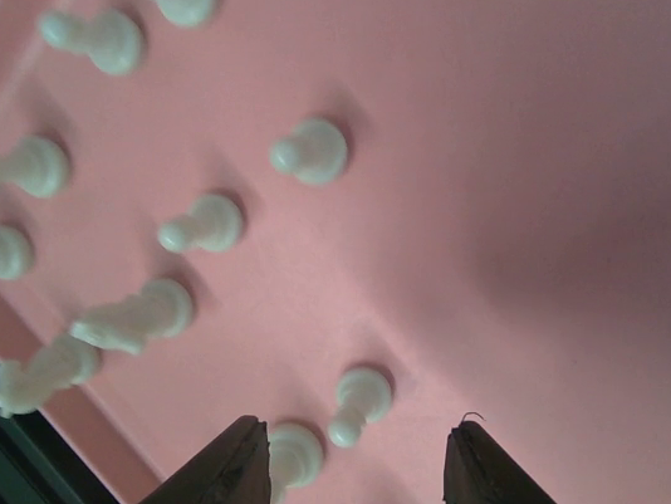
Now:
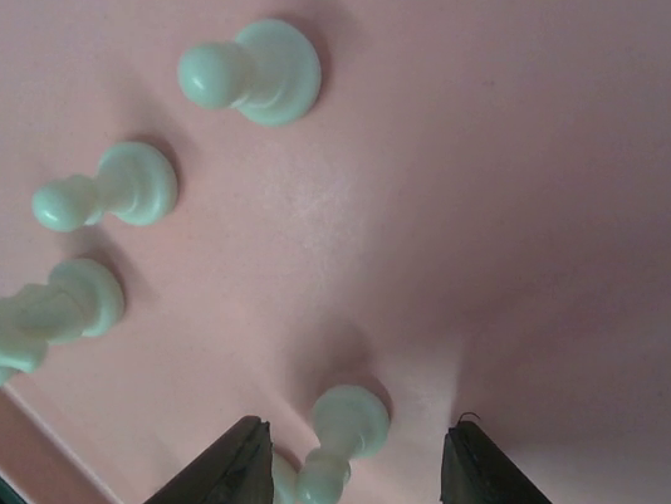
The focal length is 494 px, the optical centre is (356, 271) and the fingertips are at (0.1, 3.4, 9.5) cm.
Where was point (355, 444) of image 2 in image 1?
[366, 415]
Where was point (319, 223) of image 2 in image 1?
[344, 250]
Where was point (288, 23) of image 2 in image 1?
[326, 119]
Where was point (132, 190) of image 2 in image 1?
[214, 227]
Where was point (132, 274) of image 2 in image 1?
[202, 289]
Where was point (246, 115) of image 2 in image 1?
[298, 177]
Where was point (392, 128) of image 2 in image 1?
[394, 186]
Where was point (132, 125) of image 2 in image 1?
[213, 183]
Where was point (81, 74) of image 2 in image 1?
[179, 150]
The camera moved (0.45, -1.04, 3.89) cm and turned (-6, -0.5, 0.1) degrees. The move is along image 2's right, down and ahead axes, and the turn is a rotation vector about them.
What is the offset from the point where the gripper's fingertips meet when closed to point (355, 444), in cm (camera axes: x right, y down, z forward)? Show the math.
Same point in image 1: (366, 415)
Lens distortion: small
With the camera's turn undone = (366, 415) rotated by (6, 0.5, -0.1) degrees = (370, 360)
Parallax in y = 360 - 444 = -84 px
Pixels from centre = 360 - 271 = 89 px
Depth = (focal length × move down - pixels from centre × move ahead) / parallax = (494 × (-1.04) - 89 × 3.89) / (-84) = (-513.76 - 346.21) / (-84) = -859.97 / (-84) = 10.2 cm
Right of the camera = (x - centre x) × depth / focal length = (355 - 356) × 10.2 / 494 = 0.0 cm
Down from the camera = (y - centre y) × depth / focal length = (444 - 271) × 10.2 / 494 = 3.6 cm
From the fingertips = (right, down, depth) - fingertips = (0.0, 3.6, 10.2) - (0.1, 3.4, 9.5) = (-0.1, 0.2, 0.7) cm
Between the fingers? maybe
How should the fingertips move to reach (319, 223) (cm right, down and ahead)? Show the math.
Same point in image 1: (344, 250)
Lens distortion: small
With the camera's turn undone = (344, 250) rotated by (6, 0.5, -0.1) degrees = (348, 198)
Parallax in x = 348 - 319 = 29 px
Pixels from centre = 348 - 356 = -8 px
Depth = (focal length × move right - pixels from centre × move ahead) / parallax = (494 × 0.45 - (-8) × 3.89) / 29 = (222.3 - (-31.12)) / 29 = 253.42 / 29 = 8.7 cm
Right of the camera = (x - centre x) × depth / focal length = (319 - 356) × 8.7 / 494 = -0.7 cm
Down from the camera = (y - centre y) × depth / focal length = (223 - 271) × 8.7 / 494 = -0.8 cm
From the fingertips = (right, down, depth) - fingertips = (-0.7, -0.8, 8.7) - (0.1, 3.4, 9.5) = (-0.8, -4.2, -0.8) cm
Between the fingers? no
